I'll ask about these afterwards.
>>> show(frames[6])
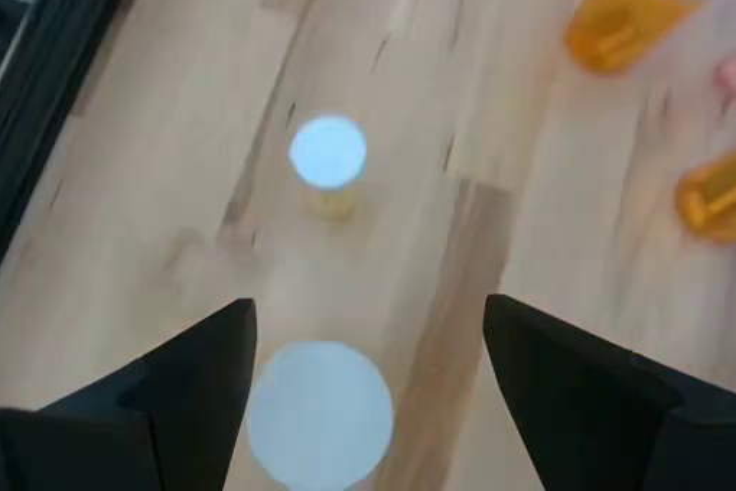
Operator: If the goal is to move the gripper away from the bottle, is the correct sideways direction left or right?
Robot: left
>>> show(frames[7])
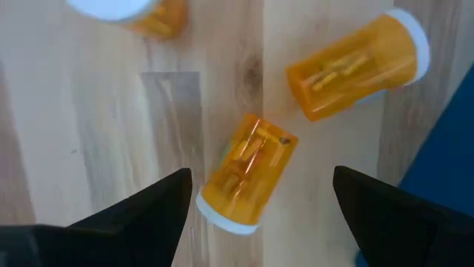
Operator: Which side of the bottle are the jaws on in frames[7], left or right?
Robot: left
